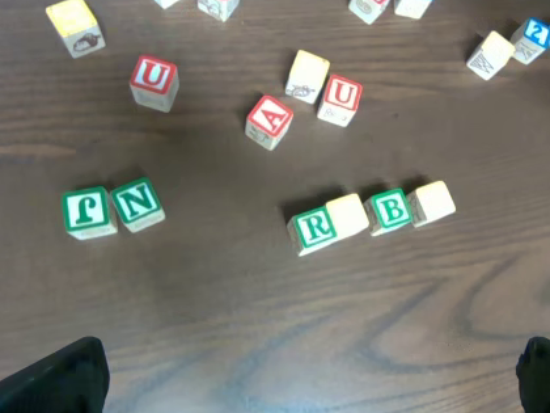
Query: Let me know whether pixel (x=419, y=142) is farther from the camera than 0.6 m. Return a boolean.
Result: False
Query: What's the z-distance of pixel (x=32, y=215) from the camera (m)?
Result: 0.344 m.
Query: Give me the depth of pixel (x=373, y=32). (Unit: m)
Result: 0.434 m.
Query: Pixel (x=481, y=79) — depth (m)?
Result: 0.438 m.
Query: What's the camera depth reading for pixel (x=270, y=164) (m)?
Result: 0.380 m.
